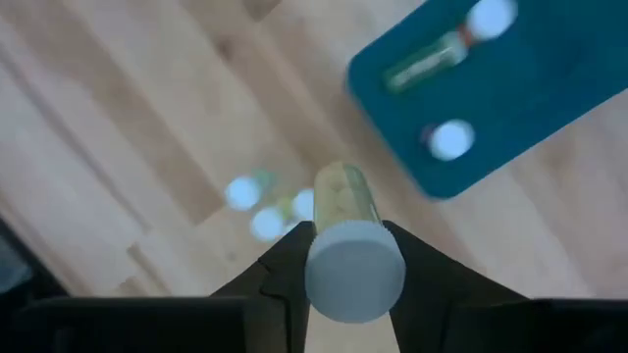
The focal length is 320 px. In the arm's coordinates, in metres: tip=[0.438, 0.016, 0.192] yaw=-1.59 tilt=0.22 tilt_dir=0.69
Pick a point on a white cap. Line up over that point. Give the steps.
White cap: pixel (352, 270)
Going straight down, the gripper lands at: (347, 232)
Gap right in the picture ≈ 0.003 m
Gap up in the picture ≈ 0.003 m
Picture right, in the arm's axes = (cos(yaw), sin(yaw)) = (cos(-1.59), sin(-1.59)) = (-0.019, -1.000)
Picture up, in the arm's axes = (-sin(yaw), cos(yaw)) = (1.000, -0.019)
Move = gap right × picture right + gap up × picture up = 0.003 × (-0.019, -1.000) + 0.003 × (1.000, -0.019) = (0.003, -0.003) m
New position = tip + move = (0.438, 0.016) + (0.003, -0.003) = (0.441, 0.013) m
Length of the move = √(0.003² + (-0.003)²) = 0.004 m
Lined up before the move (within 0.02 m)? 0.004 < 0.02, so yes
